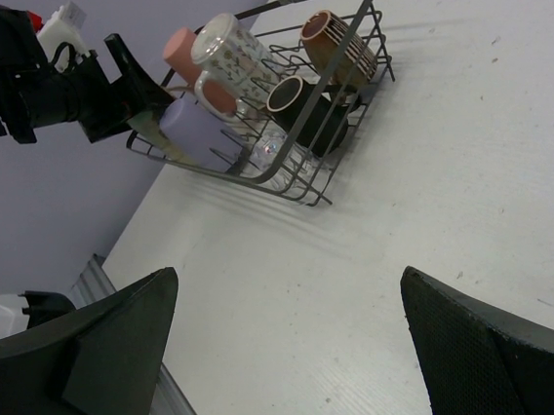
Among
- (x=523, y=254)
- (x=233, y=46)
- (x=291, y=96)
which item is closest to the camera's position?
(x=523, y=254)

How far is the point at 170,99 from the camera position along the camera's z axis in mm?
547

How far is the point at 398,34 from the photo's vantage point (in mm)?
498

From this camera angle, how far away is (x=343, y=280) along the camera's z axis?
381 mm

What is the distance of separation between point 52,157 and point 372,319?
0.648 metres

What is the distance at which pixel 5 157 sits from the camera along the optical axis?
2.203ft

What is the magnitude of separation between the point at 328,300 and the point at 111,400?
0.306 meters

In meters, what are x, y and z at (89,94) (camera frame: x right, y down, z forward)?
(-0.237, -0.144, 0.494)

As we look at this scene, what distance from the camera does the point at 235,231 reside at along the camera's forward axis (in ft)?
1.753

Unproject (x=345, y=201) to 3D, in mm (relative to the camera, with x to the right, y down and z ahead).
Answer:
(77, -7, 427)

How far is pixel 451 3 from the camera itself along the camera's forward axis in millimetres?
460

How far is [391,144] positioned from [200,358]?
33.8cm

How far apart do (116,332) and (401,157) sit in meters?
0.362

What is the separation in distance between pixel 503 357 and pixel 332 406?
292 mm

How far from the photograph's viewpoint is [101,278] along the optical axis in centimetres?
72.8

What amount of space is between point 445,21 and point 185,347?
51.4 cm

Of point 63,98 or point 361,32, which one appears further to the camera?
point 361,32

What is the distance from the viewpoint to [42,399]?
2.72 inches

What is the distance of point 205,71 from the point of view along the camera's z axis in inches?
21.40

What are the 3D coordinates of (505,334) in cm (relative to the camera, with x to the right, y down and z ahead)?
(4.9, 2.7, 7.8)

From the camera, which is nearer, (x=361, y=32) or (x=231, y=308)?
(x=231, y=308)

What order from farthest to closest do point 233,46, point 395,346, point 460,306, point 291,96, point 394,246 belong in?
point 233,46
point 291,96
point 394,246
point 395,346
point 460,306
